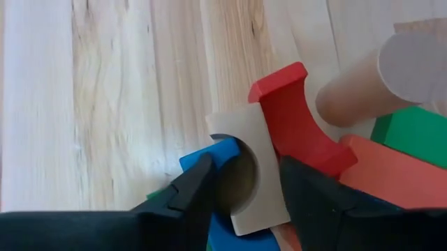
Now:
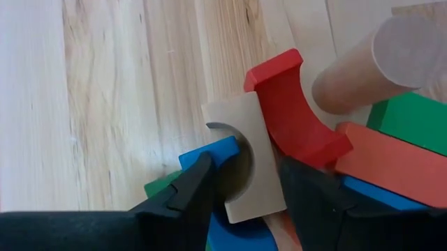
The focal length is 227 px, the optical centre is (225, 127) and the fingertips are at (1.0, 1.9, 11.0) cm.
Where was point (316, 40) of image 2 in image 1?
[320, 53]
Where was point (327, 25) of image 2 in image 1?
[331, 39]
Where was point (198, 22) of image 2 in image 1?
[204, 34]
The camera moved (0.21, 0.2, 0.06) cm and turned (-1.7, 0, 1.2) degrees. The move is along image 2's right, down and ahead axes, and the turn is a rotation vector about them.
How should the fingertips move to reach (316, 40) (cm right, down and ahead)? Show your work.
Match in image 1: (320, 53)
Lens distortion: small
Without the rotation = (320, 53) rotated by (1.7, 0, -1.2) degrees = (319, 43)
Disparity in x = 319 - 316 = 3 px, too small to triangulate
Depth by eye ~ 12.4 cm
Right of the camera = (x - centre x) * depth / focal length = (316 - 225) * 12.4 / 227 = 5.0 cm
Down from the camera = (y - centre y) * depth / focal length = (40 - 127) * 12.4 / 227 = -4.8 cm
Offset = (right, down, depth) - fingertips = (5.0, -4.8, 12.4) - (1.0, 1.9, 11.0) = (4.0, -6.7, 1.4) cm
Between the fingers? no
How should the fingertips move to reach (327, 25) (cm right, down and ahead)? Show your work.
Match in image 1: (331, 39)
Lens distortion: small
Without the rotation = (331, 39) rotated by (1.7, 0, -1.2) degrees = (330, 29)
Disparity in y = 29 - 25 = 4 px, too small to triangulate
Depth by eye ~ 12.4 cm
Right of the camera = (x - centre x) * depth / focal length = (327 - 225) * 12.4 / 227 = 5.6 cm
Down from the camera = (y - centre y) * depth / focal length = (25 - 127) * 12.4 / 227 = -5.6 cm
Offset = (right, down, depth) - fingertips = (5.6, -5.6, 12.4) - (1.0, 1.9, 11.0) = (4.6, -7.5, 1.4) cm
Between the fingers? no
